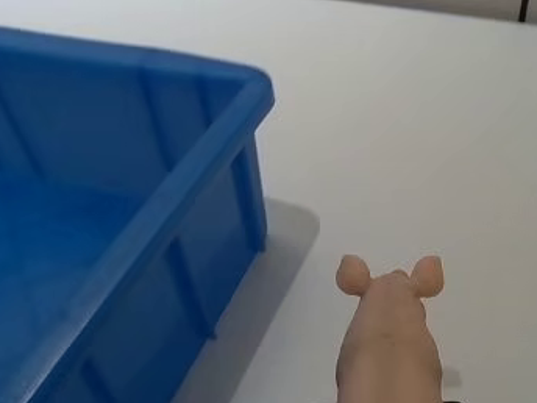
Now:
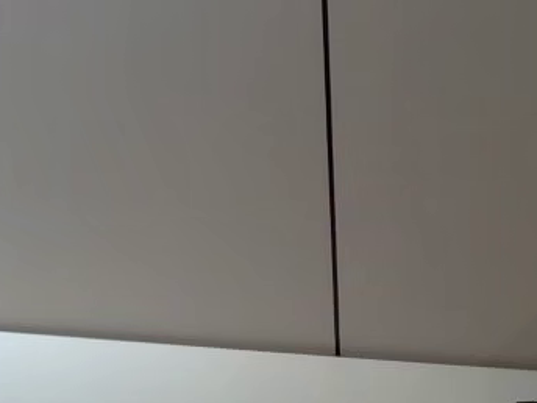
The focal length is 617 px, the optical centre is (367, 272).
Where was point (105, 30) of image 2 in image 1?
out of view
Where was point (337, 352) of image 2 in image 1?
[521, 22]
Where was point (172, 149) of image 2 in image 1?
out of view
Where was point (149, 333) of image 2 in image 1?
out of view
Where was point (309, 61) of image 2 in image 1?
out of view
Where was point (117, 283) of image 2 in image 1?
out of view
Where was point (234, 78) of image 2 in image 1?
out of view
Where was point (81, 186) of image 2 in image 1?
out of view
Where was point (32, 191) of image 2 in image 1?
out of view
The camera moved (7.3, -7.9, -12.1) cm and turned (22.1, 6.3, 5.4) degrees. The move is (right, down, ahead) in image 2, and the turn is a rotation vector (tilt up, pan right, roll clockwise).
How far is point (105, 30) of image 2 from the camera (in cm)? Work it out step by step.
Same point in image 1: out of view, so can't triangulate
Estimated depth ≈ 47.8 cm
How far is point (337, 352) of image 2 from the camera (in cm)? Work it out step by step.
Same point in image 1: (521, 22)
Lens distortion: small
Without the rotation = (521, 22) rotated by (-22.1, -6.3, -5.4) degrees = (430, 266)
Parallax in x = 430 - 337 = 93 px
Pixels from centre = 430 - 367 = 63 px
Depth = (focal length * move right - pixels from centre * move ahead) / parallax = (617 * 7.3 - 63 * (-12.1)) / 93 = (4504.1 - (-762.3)) / 93 = 5266.4 / 93 = 56.6 cm
